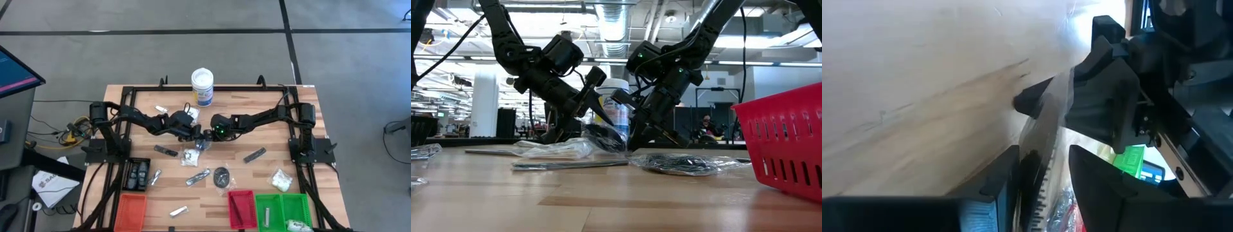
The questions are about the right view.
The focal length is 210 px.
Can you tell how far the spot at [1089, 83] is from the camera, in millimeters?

136

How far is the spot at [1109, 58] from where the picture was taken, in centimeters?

14.4

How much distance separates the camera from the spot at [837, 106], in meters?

0.069

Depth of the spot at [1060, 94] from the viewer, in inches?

5.2

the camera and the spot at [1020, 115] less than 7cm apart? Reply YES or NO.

NO.

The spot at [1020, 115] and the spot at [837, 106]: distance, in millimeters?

107

